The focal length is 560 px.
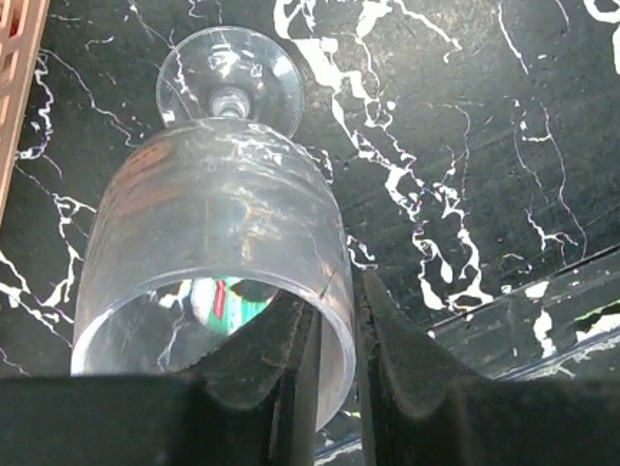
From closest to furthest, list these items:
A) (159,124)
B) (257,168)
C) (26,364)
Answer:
1. (257,168)
2. (159,124)
3. (26,364)

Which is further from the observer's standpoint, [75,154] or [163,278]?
[75,154]

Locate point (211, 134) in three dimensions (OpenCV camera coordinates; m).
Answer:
(-0.025, -0.025, 0.145)

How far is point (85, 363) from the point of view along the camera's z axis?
0.394ft

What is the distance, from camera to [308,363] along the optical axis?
0.348 feet

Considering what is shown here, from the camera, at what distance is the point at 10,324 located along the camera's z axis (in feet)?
1.071

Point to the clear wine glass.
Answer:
(219, 220)

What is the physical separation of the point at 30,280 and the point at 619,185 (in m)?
0.333

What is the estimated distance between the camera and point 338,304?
0.121m

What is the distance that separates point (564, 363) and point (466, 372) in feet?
1.109

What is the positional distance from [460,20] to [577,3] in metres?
0.059

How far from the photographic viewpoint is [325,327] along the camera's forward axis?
0.130 meters

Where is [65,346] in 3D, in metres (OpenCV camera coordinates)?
(-0.142, 0.065, 0.337)

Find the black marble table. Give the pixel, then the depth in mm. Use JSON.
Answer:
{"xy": [541, 76], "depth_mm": 275}

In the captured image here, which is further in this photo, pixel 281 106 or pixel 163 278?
pixel 281 106

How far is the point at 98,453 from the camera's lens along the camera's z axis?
0.032m

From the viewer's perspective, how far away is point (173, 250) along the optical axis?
0.372 ft

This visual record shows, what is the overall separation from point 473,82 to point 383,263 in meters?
0.112

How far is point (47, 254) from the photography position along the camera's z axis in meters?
0.306
